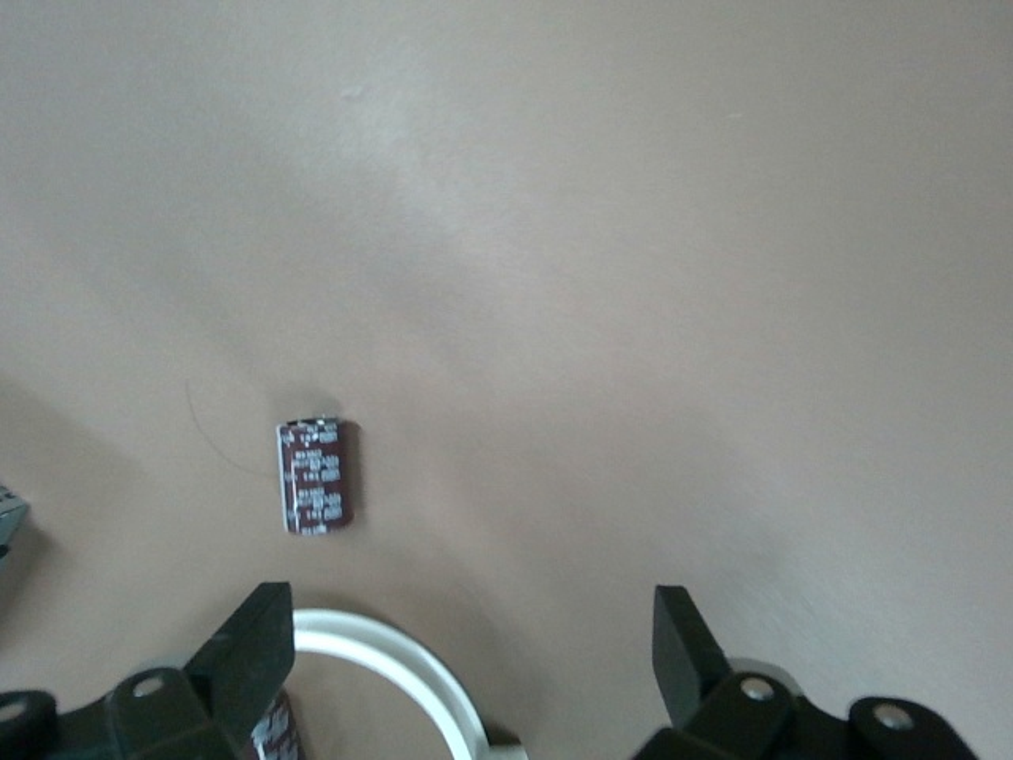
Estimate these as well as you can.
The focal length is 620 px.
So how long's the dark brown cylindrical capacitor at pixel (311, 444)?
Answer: 4.8 centimeters
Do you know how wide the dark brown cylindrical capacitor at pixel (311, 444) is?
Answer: 2.5 centimeters
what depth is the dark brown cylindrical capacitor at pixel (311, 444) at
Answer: 25.5 centimeters
